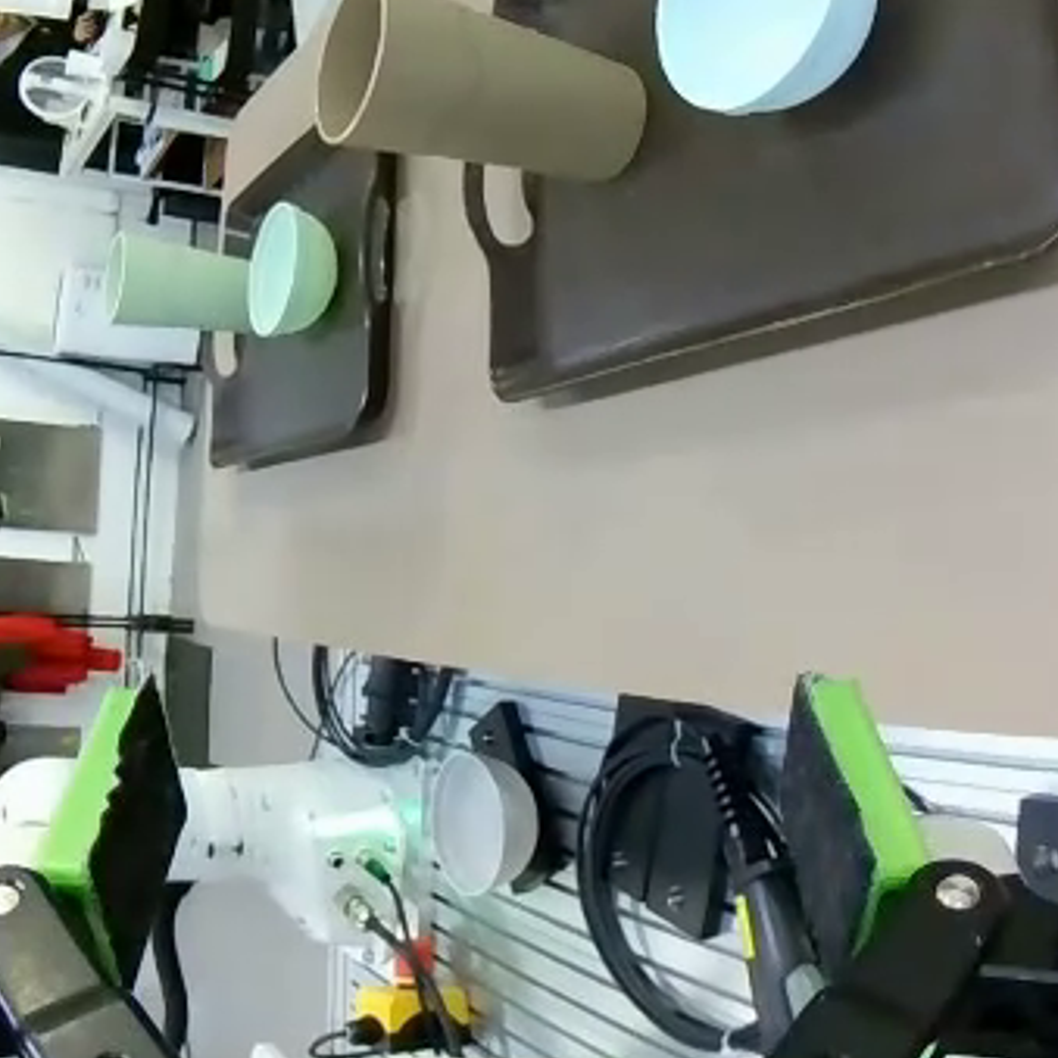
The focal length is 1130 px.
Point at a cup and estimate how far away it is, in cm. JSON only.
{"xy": [426, 73], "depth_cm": 51.7}
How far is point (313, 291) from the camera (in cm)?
89.7
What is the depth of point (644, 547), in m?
0.567
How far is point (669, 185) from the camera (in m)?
0.571
